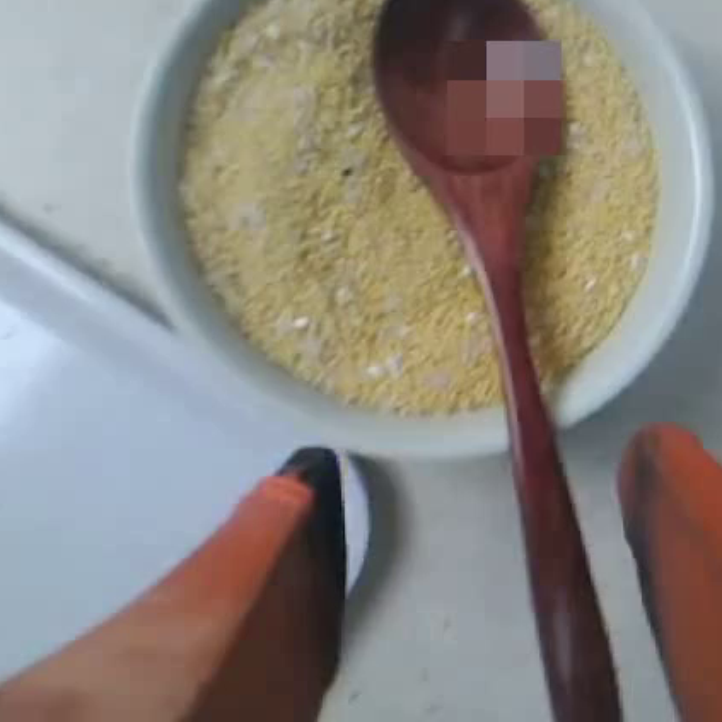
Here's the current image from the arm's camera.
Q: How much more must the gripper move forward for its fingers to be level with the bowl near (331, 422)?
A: 5.7 cm
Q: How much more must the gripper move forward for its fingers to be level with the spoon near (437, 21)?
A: 9.8 cm
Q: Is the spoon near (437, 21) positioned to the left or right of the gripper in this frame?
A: Left
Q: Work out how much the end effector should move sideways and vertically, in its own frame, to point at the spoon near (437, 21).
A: 1.1 cm to the left; 6.1 cm up
